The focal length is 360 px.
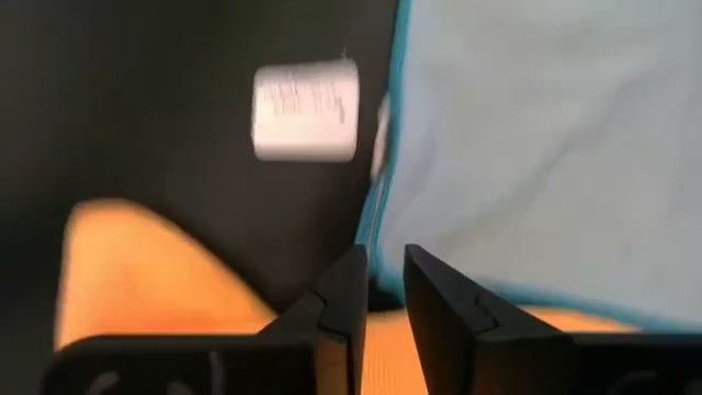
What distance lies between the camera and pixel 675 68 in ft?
0.57

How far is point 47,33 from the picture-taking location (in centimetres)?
16.7

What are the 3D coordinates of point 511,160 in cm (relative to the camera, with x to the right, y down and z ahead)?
(7.7, -2.0, 17.2)

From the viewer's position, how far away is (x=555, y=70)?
173mm

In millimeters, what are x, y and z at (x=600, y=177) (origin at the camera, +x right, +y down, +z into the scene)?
(121, -12, 173)

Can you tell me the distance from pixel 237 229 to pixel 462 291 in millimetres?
121

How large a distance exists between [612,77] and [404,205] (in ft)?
0.40

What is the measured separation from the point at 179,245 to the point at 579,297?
188 millimetres

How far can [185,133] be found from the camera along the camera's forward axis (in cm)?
16.8

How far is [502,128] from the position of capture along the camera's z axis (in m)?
0.17

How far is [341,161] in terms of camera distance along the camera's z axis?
6.66 inches

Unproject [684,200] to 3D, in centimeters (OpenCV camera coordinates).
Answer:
(16.5, 0.0, 17.5)

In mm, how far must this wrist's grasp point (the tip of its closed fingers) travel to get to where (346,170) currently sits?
70

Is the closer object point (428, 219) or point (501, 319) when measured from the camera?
point (501, 319)

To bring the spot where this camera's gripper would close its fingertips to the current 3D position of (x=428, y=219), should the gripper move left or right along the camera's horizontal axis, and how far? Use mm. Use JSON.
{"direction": "right", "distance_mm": 25}

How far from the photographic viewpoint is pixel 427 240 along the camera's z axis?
0.554 feet

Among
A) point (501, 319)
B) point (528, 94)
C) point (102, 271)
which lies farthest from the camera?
point (528, 94)

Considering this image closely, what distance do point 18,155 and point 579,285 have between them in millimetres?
275

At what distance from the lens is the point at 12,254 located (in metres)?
0.16

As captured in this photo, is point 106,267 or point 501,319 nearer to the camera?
point 501,319

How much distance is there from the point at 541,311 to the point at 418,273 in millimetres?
111

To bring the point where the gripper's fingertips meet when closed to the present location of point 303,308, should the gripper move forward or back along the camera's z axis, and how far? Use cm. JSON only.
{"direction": "back", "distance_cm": 4.3}

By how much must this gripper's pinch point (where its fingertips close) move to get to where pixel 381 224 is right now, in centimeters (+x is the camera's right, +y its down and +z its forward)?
(0.3, -0.8, 5.8)

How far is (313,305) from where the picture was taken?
68mm

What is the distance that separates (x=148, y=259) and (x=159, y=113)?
7.0 centimetres

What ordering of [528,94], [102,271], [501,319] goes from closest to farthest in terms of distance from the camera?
[501,319] → [102,271] → [528,94]

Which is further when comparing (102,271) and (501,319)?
(102,271)
